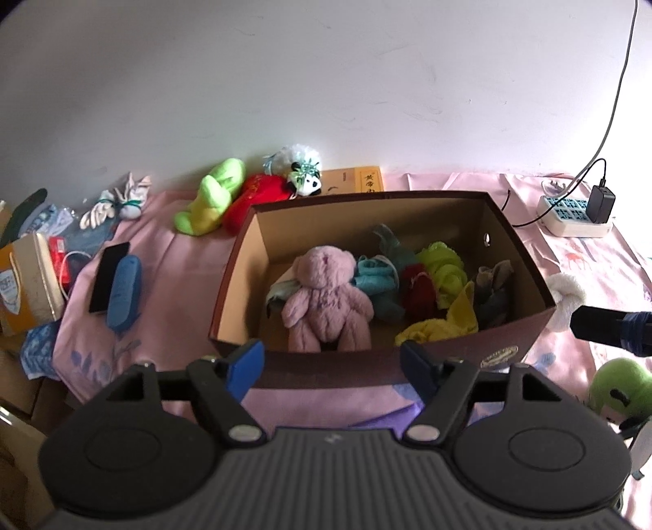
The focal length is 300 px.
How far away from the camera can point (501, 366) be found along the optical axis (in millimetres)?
292

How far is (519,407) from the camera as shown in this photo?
0.199ft

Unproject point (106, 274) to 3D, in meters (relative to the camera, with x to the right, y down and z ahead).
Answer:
(-0.447, 0.008, 0.465)

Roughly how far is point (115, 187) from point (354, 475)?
31.69 inches

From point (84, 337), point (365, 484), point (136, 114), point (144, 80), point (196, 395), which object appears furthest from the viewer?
point (136, 114)

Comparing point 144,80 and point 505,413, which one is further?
point 144,80

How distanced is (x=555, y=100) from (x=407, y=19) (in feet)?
1.214

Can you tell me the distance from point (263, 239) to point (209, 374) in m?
0.345

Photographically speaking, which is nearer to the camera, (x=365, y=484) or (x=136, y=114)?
(x=365, y=484)

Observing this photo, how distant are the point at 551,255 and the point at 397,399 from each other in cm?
34.7

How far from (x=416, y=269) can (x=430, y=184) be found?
0.309 metres

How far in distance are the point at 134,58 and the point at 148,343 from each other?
0.576 meters

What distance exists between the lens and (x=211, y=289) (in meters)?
0.445

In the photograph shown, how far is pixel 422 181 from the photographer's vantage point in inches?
23.40

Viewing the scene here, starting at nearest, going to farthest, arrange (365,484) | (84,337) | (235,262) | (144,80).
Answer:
(365,484), (235,262), (84,337), (144,80)

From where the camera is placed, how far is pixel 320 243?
42.6 centimetres

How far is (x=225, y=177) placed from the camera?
0.540 metres

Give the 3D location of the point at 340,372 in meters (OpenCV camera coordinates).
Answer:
(0.004, 0.089, 0.259)

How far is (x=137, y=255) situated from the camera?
50.8 centimetres

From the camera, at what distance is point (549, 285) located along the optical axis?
31.7 centimetres

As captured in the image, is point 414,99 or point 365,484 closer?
point 365,484

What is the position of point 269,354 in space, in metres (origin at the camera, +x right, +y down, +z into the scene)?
(-0.054, 0.067, 0.233)

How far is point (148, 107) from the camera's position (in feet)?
1.646
